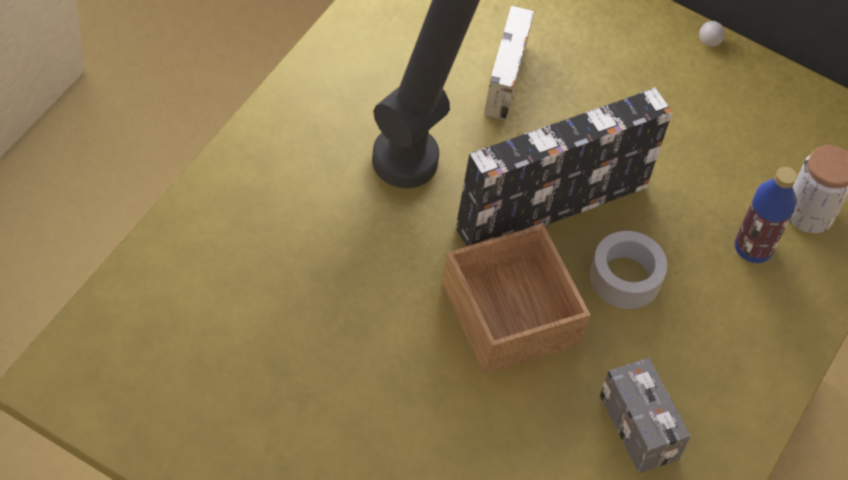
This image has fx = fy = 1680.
Input: Measure the width of the roll of tape @ (637,252) from the image. Report lengths in meters. Tell me briefly.
Output: Close to 0.11 m.
Input: Judging from the image, how far is the jar @ (821,189) from the roll of tape @ (637,252)? Report lengths in meters. Tell me briefly.
Output: 0.30 m
Input: How far is the roll of tape @ (637,252) from me, looking through this camera? Report lengths in meters. Tell me briefly.
Output: It's roughly 2.61 m from the lens.
